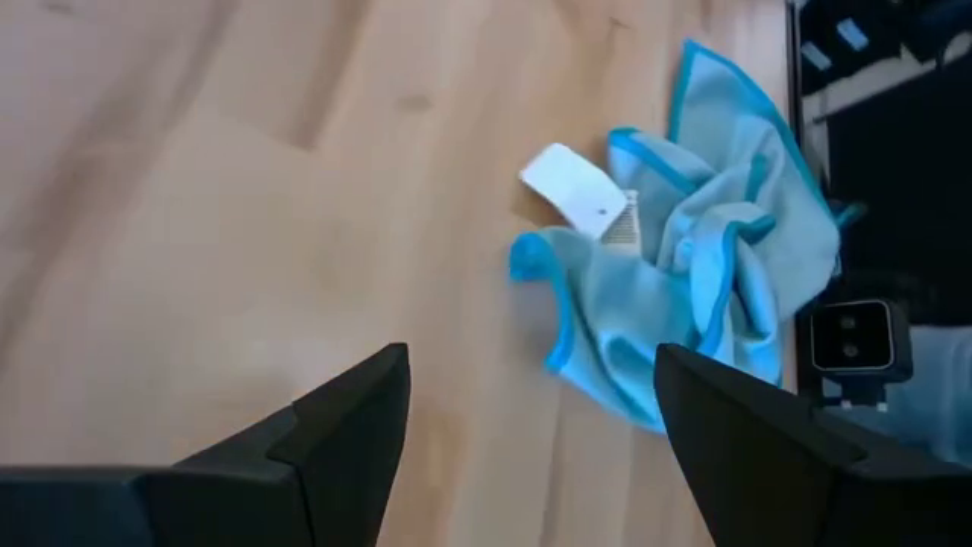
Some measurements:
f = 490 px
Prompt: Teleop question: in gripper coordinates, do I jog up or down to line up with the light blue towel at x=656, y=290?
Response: down

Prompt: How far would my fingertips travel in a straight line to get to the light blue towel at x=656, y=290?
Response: approximately 153 mm

